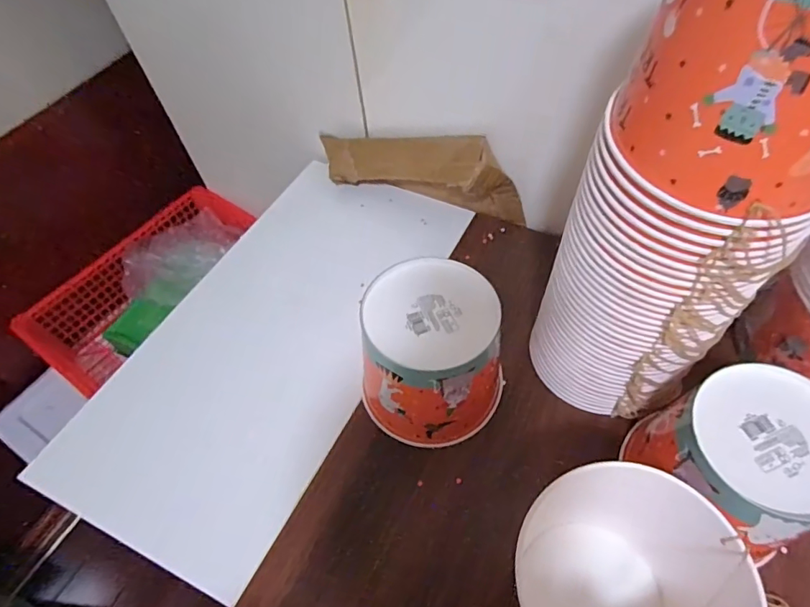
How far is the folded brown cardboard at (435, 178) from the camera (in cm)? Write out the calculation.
Edges: (319, 139), (514, 184)
Actual span ≈ 28.0 cm
Span in the image = √((514 − 319)² + (184 − 139)²) = 200 px
Focal length ≈ 480 px
Depth = focal length × actual span ÷ span in the image = 480 × 28.0 ÷ 200 = 67.2 cm
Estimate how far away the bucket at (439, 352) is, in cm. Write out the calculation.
Edges: (431, 258), (431, 448)
Actual span ≈ 19.6 cm
Span in the image = 448 − 258 = 190 px
Depth = focal length × actual span ÷ span in the image = 480 × 19.6 ÷ 190 = 49.5 cm
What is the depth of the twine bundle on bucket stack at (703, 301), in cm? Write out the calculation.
Edges: (785, 220), (611, 414)
Actual span ≈ 21.5 cm
Span in the image = √((785 − 611)² + (414 − 220)²) = 261 px
Depth = focal length × actual span ÷ span in the image = 480 × 21.5 ÷ 261 = 39.5 cm
